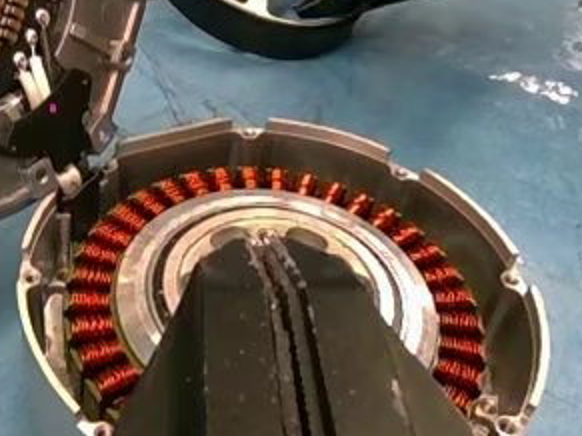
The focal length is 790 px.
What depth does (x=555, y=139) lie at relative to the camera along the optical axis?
0.26 meters

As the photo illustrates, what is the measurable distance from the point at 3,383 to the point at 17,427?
0.035 ft

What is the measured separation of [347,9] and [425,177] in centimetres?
11.2

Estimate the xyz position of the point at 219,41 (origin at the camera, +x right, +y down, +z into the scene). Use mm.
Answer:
(-25, -60, 267)

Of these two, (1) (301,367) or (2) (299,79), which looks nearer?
(1) (301,367)

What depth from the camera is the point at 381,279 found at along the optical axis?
0.15 metres

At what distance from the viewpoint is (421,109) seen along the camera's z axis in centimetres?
25.7

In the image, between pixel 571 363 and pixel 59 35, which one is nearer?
pixel 59 35

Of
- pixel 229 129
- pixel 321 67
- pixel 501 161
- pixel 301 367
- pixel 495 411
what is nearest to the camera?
pixel 301 367

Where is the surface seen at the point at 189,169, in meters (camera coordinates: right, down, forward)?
(-0.023, -0.011, 0.175)

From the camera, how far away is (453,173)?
23.4 centimetres

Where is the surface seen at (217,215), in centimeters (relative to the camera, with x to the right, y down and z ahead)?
(-1.5, 0.0, 15.9)

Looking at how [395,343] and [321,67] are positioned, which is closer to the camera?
[395,343]

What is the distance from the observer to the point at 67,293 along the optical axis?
141mm

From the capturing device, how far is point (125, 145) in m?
0.16

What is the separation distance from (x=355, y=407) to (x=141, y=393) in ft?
0.07

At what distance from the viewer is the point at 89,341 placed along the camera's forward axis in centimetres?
13.4

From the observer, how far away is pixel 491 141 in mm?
251

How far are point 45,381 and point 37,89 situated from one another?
0.06m

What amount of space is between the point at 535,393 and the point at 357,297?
0.06 metres

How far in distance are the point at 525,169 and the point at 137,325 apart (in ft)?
0.48

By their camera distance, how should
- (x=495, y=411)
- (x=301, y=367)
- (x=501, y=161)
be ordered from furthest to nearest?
(x=501, y=161)
(x=495, y=411)
(x=301, y=367)

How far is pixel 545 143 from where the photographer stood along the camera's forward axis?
25.5 centimetres
